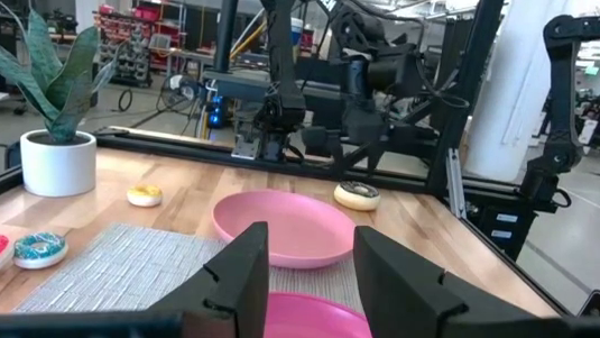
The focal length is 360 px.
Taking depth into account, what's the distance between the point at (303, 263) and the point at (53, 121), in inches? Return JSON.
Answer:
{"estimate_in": 14.5}
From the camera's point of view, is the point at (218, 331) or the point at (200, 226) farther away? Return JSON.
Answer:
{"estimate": "point at (200, 226)"}
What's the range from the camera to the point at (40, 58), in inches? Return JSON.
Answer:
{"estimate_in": 17.4}
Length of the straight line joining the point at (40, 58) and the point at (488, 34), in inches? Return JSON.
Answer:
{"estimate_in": 26.1}
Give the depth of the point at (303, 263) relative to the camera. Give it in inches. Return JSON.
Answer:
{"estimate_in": 14.7}
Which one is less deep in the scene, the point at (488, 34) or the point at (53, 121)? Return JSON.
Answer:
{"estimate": "point at (53, 121)"}
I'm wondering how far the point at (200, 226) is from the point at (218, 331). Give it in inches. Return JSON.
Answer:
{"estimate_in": 16.7}
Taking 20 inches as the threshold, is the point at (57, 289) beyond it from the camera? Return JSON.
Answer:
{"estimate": false}
